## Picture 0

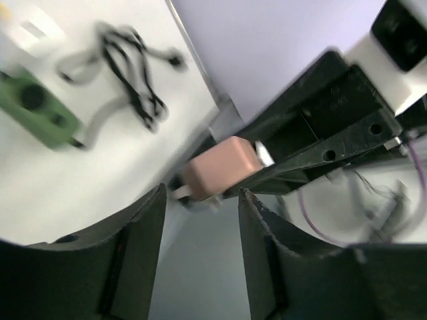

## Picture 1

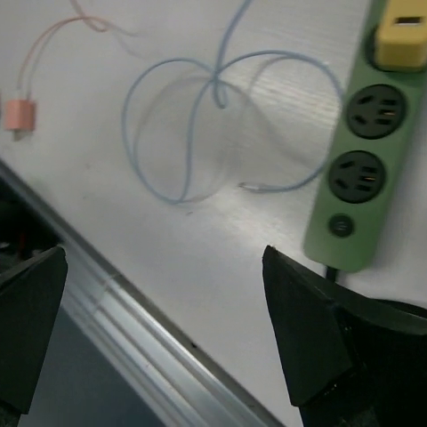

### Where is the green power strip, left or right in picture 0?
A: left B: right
A

